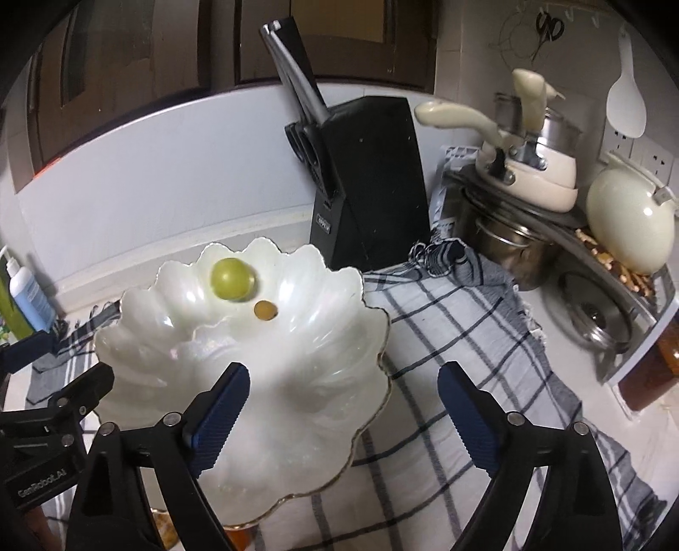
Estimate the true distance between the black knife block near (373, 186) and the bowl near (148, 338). 12.0 inches.
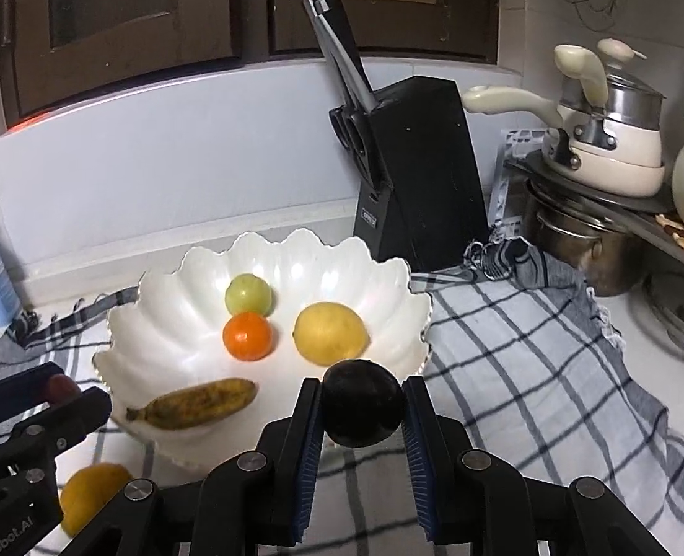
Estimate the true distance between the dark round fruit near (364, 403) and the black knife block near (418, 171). 12.8 inches.
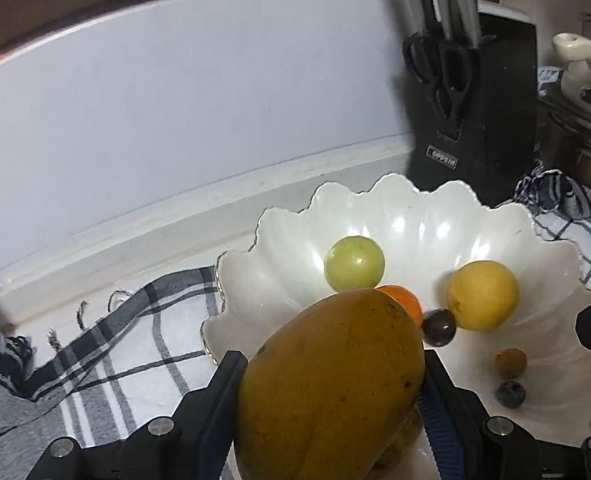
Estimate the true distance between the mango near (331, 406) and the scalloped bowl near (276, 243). 8.3 inches.
